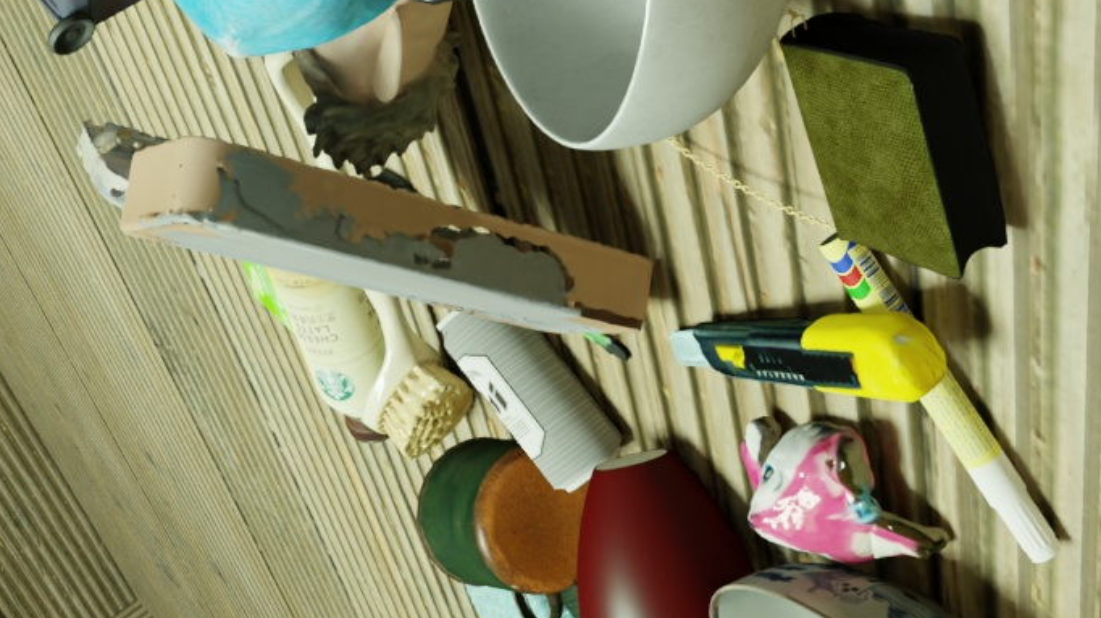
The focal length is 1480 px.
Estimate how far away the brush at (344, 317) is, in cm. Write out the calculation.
Edges: (264, 59), (458, 425)
Actual size parallel to the image plane ≈ 23.2 cm
Apparent size = √((458 − 264)² + (425 − 59)²) = 414 px
Depth = focal length × actual size ÷ apparent size = 1480 × 23.2 ÷ 414 = 82.9 cm
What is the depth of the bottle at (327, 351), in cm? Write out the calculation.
Edges: (299, 274), (379, 440)
Actual size parallel to the image plane ≈ 11.4 cm
Apparent size = √((379 − 299)² + (440 − 274)²) = 184 px
Depth = focal length × actual size ÷ apparent size = 1480 × 11.4 ÷ 184 = 91.7 cm
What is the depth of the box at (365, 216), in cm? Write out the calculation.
Edges: (86, 165), (649, 299)
Actual size parallel to the image plane ≈ 24.2 cm
Apparent size = √((649 − 86)² + (299 − 165)²) = 579 px
Depth = focal length × actual size ÷ apparent size = 1480 × 24.2 ÷ 579 = 61.9 cm
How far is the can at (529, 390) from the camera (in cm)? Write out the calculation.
Edges: (455, 310), (589, 478)
Actual size parallel to the image plane ≈ 10.9 cm
Apparent size = √((589 − 455)² + (478 − 310)²) = 215 px
Depth = focal length × actual size ÷ apparent size = 1480 × 10.9 ÷ 215 = 75.0 cm
